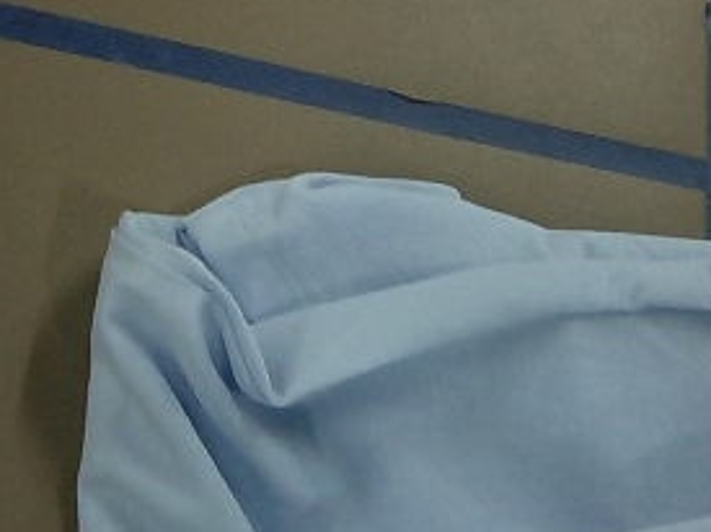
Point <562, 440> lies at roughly 320 mm from the camera.
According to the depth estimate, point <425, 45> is 342 mm from the camera.
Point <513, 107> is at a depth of 344 mm.
